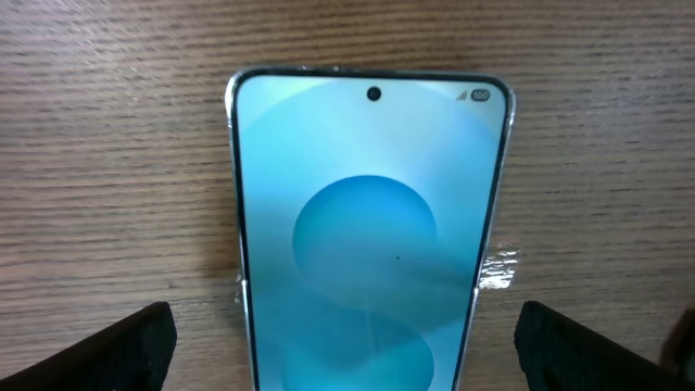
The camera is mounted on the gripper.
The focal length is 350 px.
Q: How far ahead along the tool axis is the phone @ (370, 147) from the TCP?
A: That'd be 1.6 centimetres.
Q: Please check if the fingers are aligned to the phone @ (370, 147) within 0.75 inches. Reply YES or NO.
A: NO.
